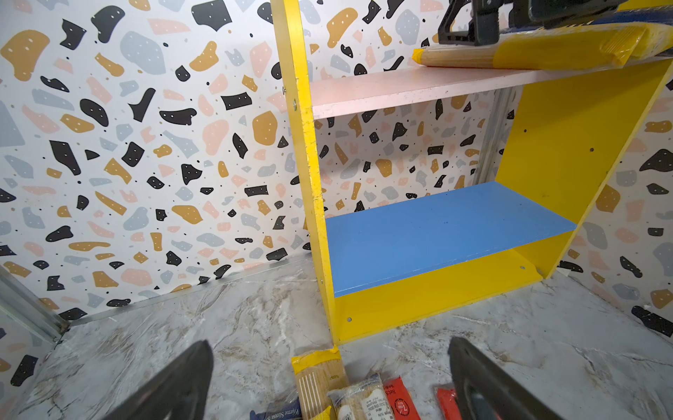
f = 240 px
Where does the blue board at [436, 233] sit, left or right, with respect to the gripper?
right
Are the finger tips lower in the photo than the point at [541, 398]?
no
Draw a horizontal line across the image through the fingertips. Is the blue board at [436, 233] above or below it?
above
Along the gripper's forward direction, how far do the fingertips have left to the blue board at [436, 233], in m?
0.346 m
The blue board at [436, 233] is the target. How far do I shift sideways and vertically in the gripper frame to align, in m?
right by 0.213 m / down by 0.141 m
